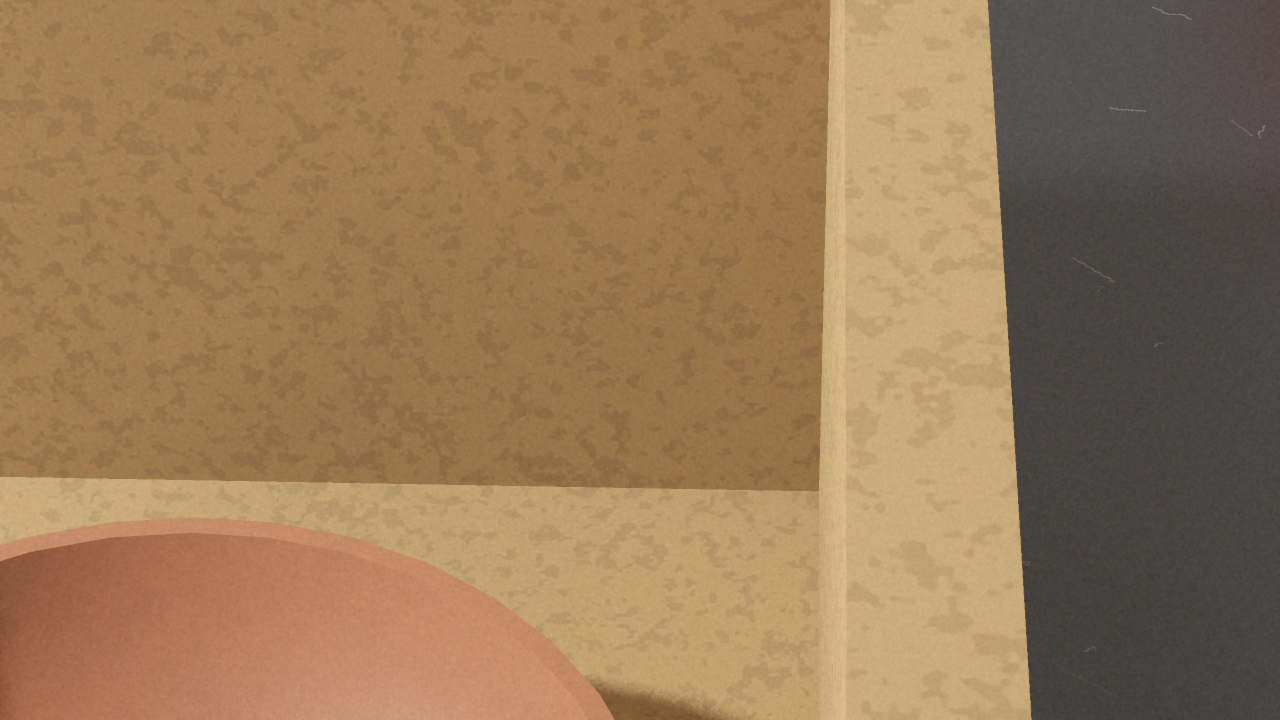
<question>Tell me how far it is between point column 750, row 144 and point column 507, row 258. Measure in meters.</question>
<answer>Around 0.041 meters</answer>
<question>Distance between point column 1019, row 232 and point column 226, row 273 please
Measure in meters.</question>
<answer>Around 0.146 meters</answer>
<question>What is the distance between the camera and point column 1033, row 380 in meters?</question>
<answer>Around 0.520 meters</answer>
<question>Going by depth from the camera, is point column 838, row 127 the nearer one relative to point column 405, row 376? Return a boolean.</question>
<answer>True</answer>
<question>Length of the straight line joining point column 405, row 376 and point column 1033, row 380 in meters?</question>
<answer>Around 0.104 meters</answer>
